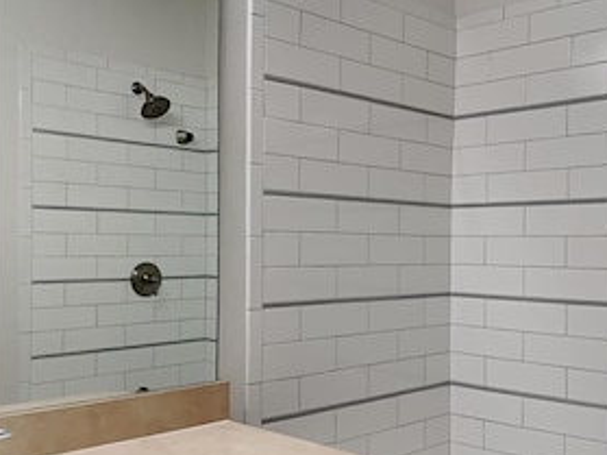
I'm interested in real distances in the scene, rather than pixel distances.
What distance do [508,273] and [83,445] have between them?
1.54m

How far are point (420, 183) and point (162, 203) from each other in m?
1.04

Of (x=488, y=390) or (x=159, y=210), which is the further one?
(x=488, y=390)

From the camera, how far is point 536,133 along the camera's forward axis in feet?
8.45

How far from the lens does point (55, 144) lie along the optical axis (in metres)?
1.79

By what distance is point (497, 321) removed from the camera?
2.67 meters

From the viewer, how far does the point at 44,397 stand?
173cm

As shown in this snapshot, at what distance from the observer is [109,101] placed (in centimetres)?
189

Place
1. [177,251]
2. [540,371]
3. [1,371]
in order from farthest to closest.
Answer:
[540,371] > [177,251] > [1,371]

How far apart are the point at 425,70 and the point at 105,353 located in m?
1.49

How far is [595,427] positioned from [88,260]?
165 cm

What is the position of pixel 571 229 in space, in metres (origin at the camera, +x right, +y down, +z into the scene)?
(0.87, 0.01, 2.48)

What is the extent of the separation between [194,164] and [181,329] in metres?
0.43

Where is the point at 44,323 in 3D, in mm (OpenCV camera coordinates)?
(-587, 218, 1757)

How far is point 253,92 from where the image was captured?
6.98 feet

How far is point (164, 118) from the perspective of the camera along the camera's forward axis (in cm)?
199

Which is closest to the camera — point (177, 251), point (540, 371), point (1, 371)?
point (1, 371)

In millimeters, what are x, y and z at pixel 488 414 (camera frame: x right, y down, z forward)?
(654, 661, 2677)

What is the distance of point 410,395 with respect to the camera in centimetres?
261

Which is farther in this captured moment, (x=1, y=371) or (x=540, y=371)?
(x=540, y=371)

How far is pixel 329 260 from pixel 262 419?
1.71 ft

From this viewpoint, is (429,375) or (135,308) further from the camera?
(429,375)

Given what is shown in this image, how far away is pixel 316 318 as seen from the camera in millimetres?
2293
